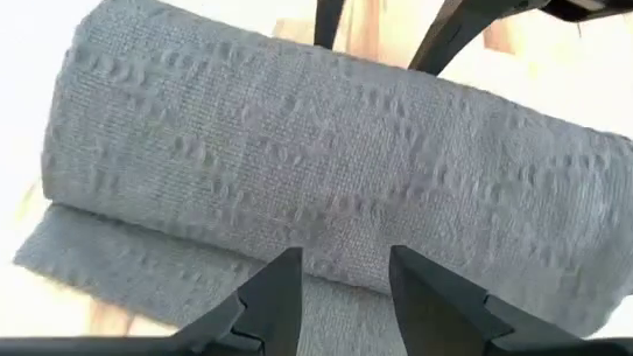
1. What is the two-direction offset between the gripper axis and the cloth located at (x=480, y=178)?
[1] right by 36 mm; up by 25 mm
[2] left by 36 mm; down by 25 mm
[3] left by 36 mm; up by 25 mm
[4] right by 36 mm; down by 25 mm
1
